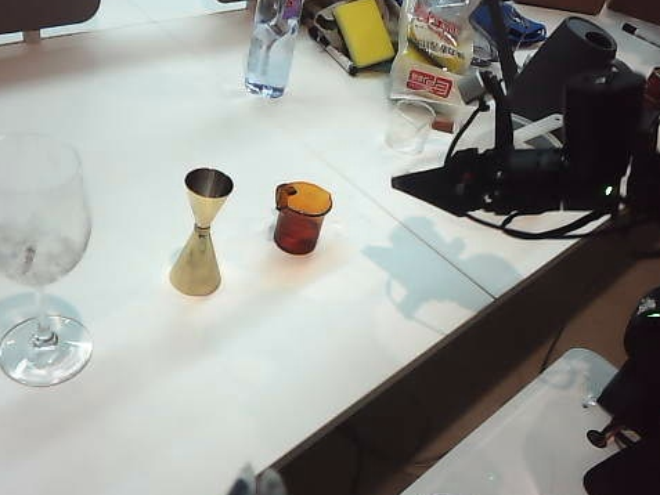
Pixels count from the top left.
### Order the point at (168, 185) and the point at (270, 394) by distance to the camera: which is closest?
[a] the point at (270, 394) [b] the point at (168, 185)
[a]

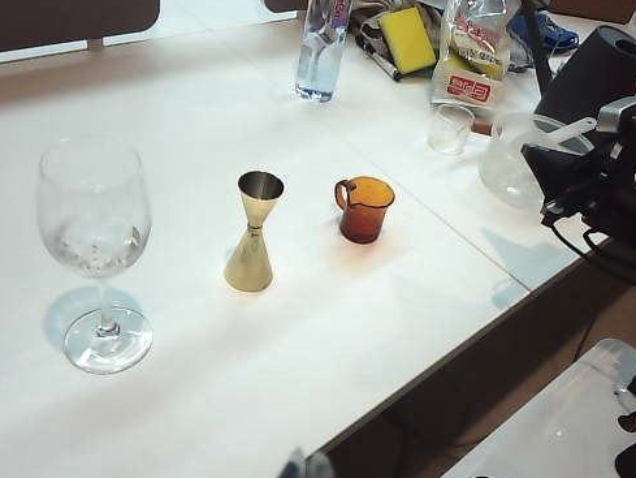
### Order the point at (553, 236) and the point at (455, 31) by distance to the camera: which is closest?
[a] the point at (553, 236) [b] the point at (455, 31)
[a]

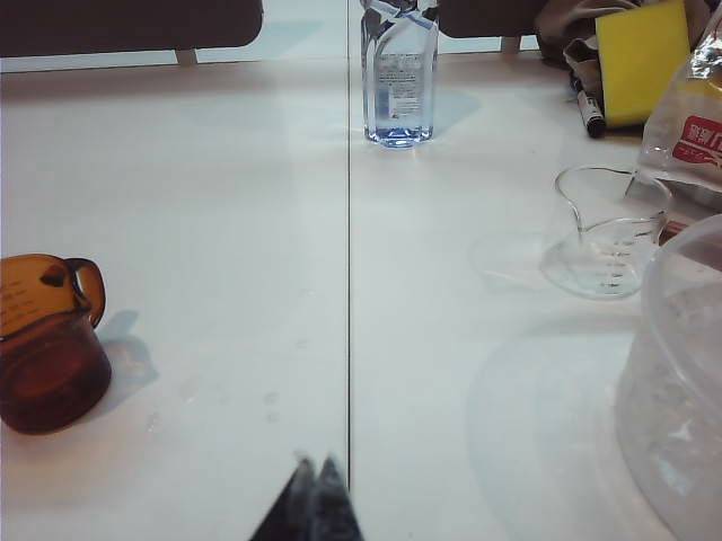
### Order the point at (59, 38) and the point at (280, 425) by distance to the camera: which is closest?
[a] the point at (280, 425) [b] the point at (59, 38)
[a]

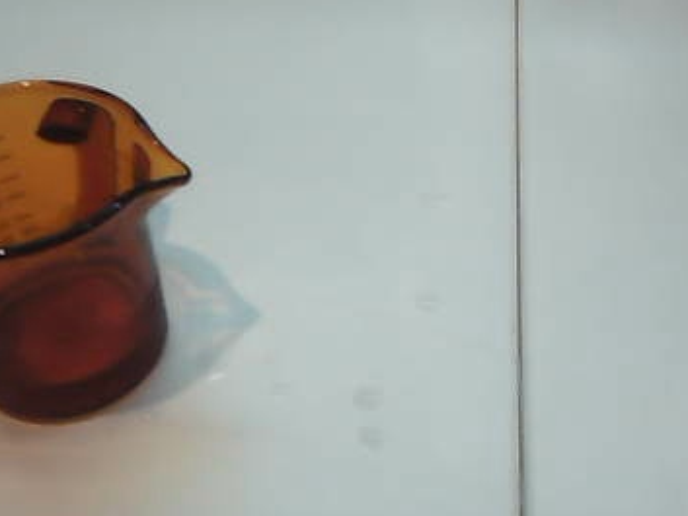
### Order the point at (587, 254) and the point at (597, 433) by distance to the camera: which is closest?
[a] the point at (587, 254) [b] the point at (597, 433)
[b]

